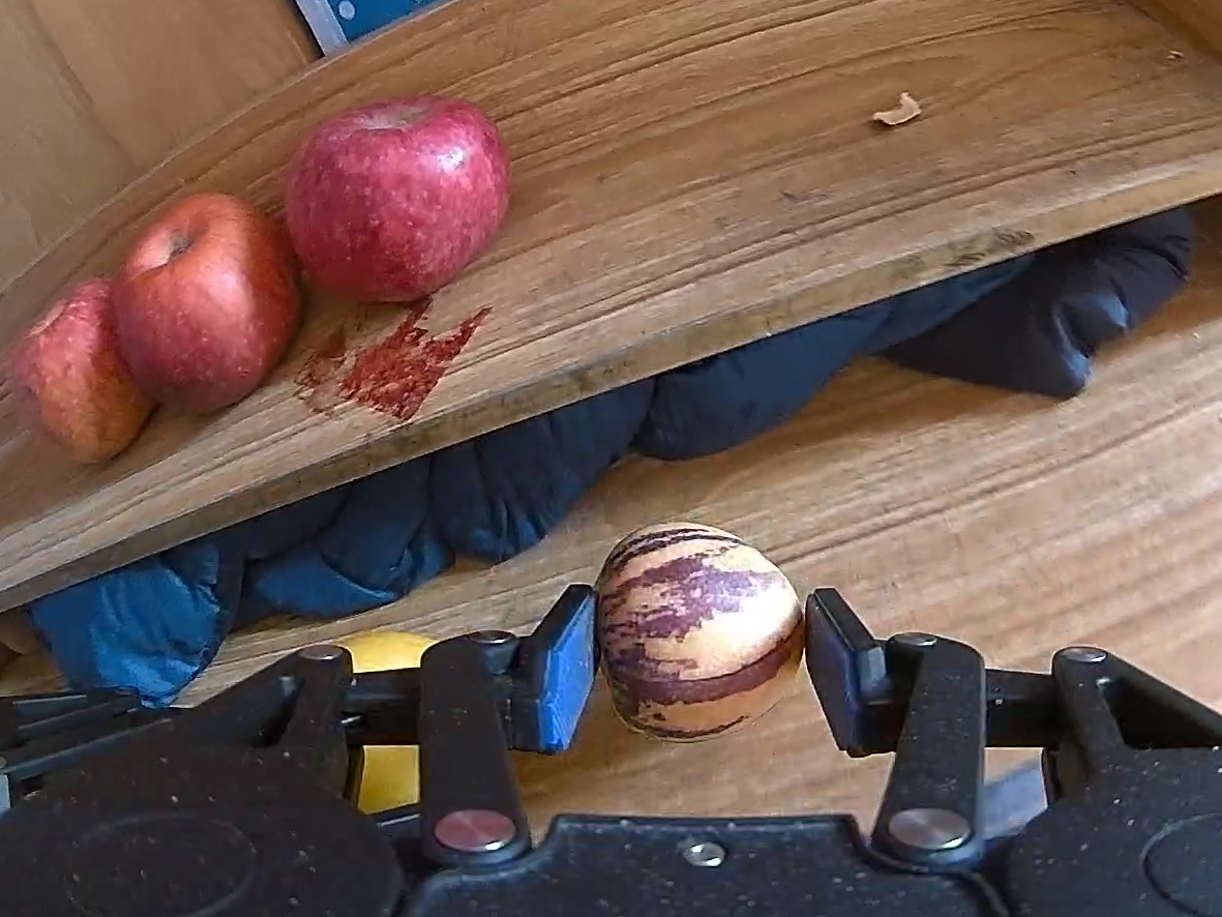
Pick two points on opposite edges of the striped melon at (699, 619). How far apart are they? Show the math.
Physical size ≈ 4.1 cm
Endpoints: (696, 524), (703, 738)
Apparent size = sqrt((703 - 696)^2 + (738 - 524)^2) = 214 px
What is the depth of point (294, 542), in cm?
23.0
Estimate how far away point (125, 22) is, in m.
0.19
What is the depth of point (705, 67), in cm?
24.1
